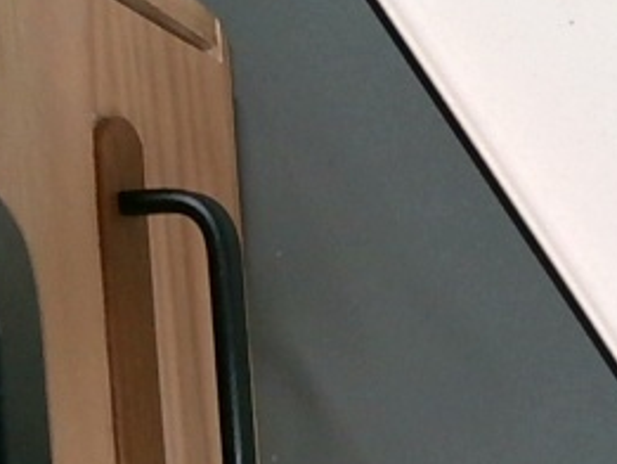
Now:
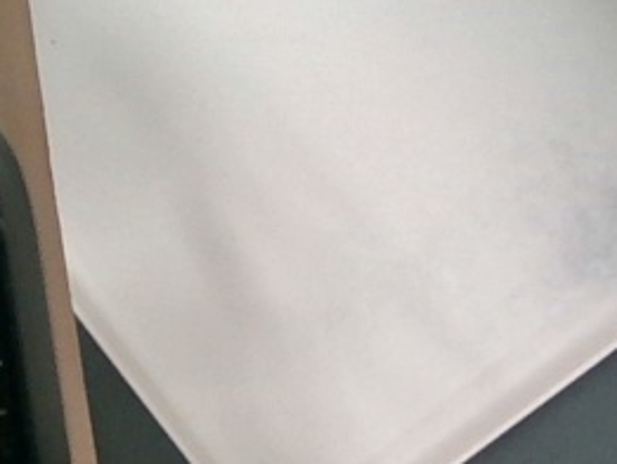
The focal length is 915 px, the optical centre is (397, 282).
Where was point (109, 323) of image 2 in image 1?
[609, 320]
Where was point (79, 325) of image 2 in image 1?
[570, 321]
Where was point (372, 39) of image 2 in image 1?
out of view
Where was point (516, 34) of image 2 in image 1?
out of view
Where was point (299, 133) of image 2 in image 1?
out of view
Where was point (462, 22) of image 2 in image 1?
out of view
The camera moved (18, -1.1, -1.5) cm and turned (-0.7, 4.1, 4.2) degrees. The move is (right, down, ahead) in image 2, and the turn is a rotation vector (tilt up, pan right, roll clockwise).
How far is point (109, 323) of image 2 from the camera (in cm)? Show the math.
Same point in image 1: (609, 320)
Lens distortion: small
Without the rotation = (609, 320) rotated by (0.7, -4.1, -4.2) degrees = (543, 295)
Parallax in x = 543 − 109 = 434 px
Pixels from centre = 543 − 397 = 146 px
Depth = (focal length × move right − pixels from centre × move ahead) ÷ parallax = (915 × 18 − 146 × (-1.5)) ÷ 434 = (16470 − (-219)) ÷ 434 = 16689 ÷ 434 = 38.5 cm
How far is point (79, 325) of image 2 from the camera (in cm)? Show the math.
Same point in image 1: (570, 321)
Lens distortion: small
Without the rotation = (570, 321) rotated by (0.7, -4.1, -4.2) degrees = (505, 299)
Parallax in x = 505 − 79 = 426 px
Pixels from centre = 505 − 397 = 108 px
Depth = (focal length × move right − pixels from centre × move ahead) ÷ parallax = (915 × 18 − 108 × (-1.5)) ÷ 426 = (16470 − (-162)) ÷ 426 = 16632 ÷ 426 = 39.0 cm
